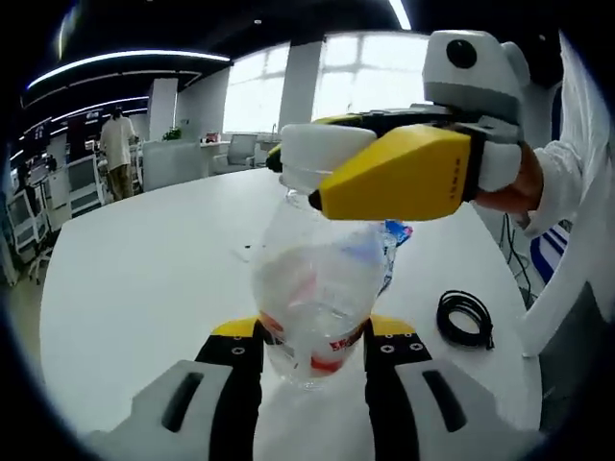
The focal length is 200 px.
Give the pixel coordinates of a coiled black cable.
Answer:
[466, 318]

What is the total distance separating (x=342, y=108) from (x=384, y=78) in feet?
2.426

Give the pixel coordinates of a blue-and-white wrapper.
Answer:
(394, 237)

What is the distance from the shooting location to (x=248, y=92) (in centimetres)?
314.7

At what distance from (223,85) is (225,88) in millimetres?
138

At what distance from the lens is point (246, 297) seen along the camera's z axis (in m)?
0.255

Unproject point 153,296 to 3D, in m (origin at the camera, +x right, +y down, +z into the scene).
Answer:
(-0.230, 0.097, 0.209)

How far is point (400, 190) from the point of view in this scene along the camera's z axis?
0.153 ft

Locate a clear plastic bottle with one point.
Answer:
(312,288)

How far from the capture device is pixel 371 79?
2033 mm

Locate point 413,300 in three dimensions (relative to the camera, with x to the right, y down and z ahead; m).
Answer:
(0.160, 0.115, 0.281)

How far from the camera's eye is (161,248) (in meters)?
0.310

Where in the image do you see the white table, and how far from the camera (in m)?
(144, 279), 0.231 m

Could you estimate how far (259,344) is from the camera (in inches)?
3.53

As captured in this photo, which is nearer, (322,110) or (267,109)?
(322,110)

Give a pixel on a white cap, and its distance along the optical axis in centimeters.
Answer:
[322,154], 5.2 centimeters

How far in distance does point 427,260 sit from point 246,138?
3.023m

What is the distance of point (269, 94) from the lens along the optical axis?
2936 millimetres

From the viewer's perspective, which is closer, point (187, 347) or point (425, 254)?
point (187, 347)

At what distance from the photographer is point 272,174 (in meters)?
0.941

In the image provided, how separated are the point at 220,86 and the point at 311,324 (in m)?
5.203

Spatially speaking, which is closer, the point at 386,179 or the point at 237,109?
the point at 386,179
